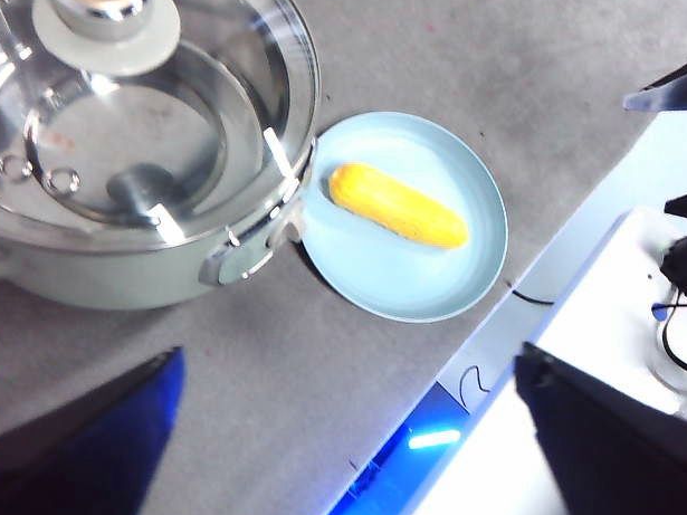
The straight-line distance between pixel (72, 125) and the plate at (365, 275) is 9.8 inches.
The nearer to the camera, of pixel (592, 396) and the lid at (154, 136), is pixel (592, 396).
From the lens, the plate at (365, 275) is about 17.0 inches away.
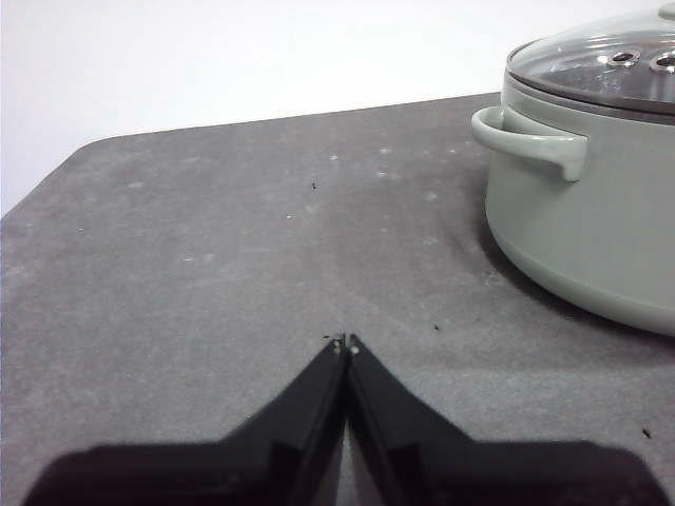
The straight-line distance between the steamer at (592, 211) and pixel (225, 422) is 8.9 inches.
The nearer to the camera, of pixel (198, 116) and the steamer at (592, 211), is the steamer at (592, 211).
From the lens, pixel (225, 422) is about 10.2 inches away.
